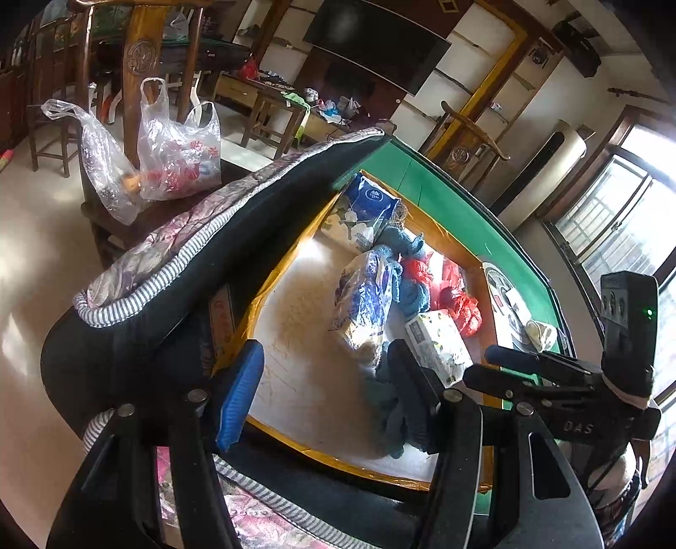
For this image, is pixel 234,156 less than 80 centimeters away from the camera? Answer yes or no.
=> No
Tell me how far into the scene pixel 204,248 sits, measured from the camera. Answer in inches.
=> 6.9 inches
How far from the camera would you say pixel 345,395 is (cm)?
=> 16.6 centimeters
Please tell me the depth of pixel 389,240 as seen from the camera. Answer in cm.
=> 24.3 centimeters
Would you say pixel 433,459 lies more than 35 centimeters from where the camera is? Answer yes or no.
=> No
